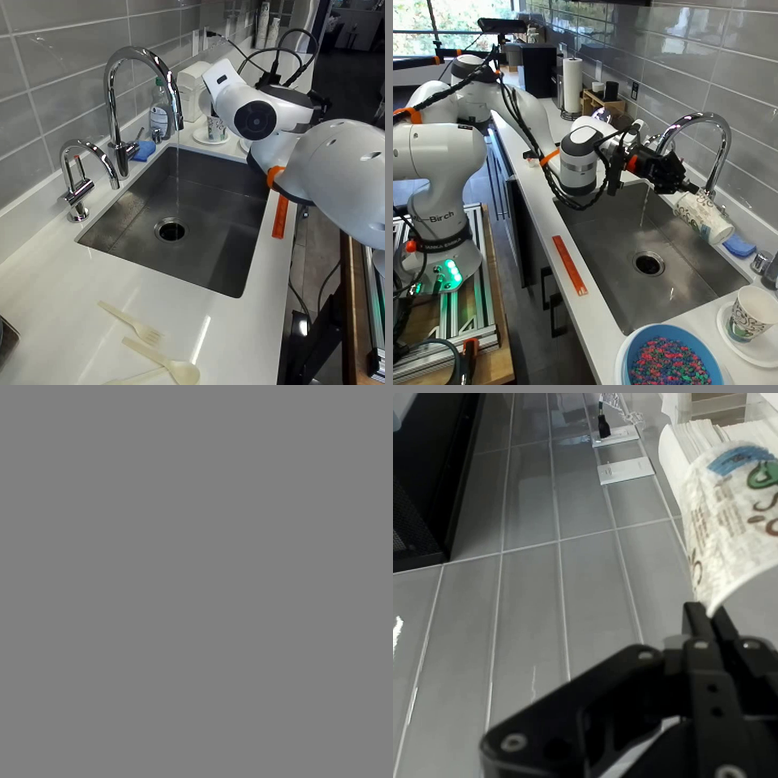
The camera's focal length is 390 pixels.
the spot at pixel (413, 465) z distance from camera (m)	0.680
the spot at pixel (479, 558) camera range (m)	0.684
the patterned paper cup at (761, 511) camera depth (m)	0.151
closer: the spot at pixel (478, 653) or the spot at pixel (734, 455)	spot at pixel (734, 455)
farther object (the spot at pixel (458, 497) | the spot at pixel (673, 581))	spot at pixel (458, 497)
